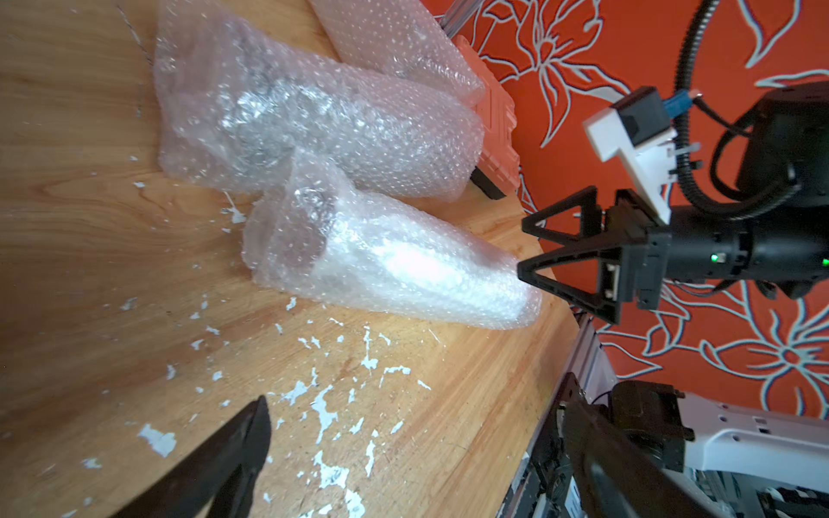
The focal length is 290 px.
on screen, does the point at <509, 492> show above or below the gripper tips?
below
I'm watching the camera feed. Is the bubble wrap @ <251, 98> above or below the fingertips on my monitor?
above
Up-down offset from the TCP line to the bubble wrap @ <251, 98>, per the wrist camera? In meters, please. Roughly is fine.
0.09 meters up
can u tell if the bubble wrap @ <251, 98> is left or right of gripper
left
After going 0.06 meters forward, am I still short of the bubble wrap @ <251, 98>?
yes
